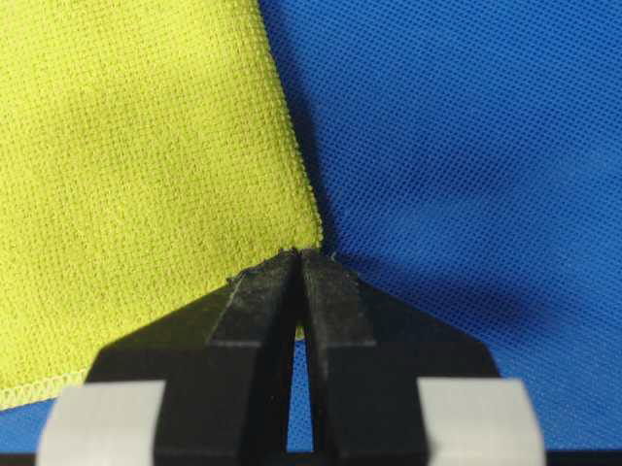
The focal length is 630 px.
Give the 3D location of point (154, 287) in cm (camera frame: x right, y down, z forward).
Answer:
(-4.0, 1.2, 16.4)

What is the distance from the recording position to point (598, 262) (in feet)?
0.52

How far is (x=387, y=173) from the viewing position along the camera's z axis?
0.16 metres

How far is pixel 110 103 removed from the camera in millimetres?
161

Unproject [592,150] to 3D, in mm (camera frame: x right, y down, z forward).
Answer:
(72, -23, 159)

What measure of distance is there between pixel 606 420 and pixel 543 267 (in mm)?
42

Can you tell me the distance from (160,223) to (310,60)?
0.06 meters

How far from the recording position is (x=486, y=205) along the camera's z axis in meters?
0.16

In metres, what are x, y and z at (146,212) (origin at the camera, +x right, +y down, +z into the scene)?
(-0.041, -0.008, 0.161)

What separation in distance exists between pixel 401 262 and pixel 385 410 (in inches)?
3.61

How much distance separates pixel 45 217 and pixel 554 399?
0.14 meters

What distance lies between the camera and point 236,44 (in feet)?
0.52

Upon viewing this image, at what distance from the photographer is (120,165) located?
161mm

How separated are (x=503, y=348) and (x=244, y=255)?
0.07 m

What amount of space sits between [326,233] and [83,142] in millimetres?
67

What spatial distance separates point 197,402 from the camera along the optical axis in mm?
72

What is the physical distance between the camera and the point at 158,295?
0.549 ft

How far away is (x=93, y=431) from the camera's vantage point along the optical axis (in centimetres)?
6.8
